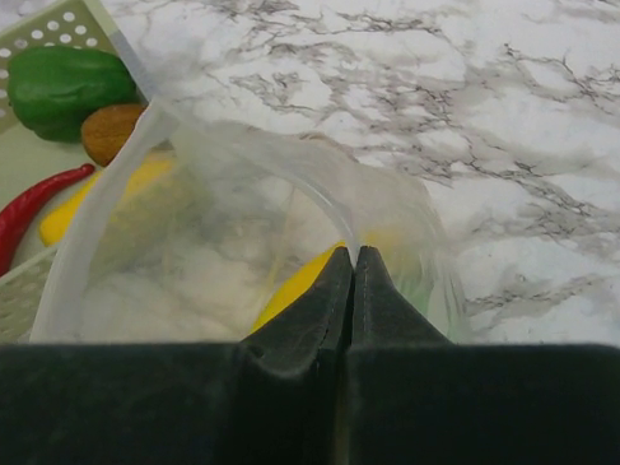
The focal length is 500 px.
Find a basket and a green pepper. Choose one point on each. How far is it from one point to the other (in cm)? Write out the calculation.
Basket: pixel (9, 159), depth ~ 45.0 cm
Green pepper: pixel (60, 85), depth ~ 39.7 cm
Difference in the image plane ~ 9.8 cm
Depth difference = 45.0 - 39.7 = 5.3 cm
Total distance = sqrt(difference in the image plane**2 + depth difference**2) = sqrt(9.8**2 + 5.3**2) = 11.1 cm
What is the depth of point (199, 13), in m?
0.50
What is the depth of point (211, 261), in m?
0.41
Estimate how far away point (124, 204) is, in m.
0.38
